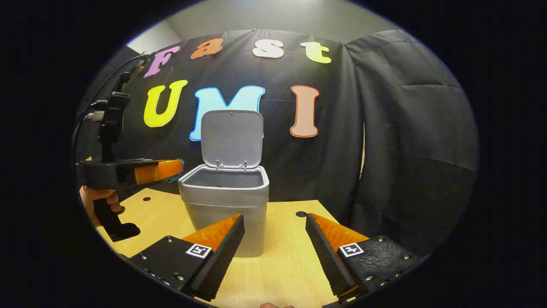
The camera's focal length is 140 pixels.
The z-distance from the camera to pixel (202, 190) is 21.9 centimetres.
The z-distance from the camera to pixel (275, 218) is 53.2 centimetres.
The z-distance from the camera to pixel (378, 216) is 49.7 centimetres.
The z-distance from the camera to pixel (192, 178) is 30.1 centimetres.
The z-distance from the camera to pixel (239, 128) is 37.8 centimetres.
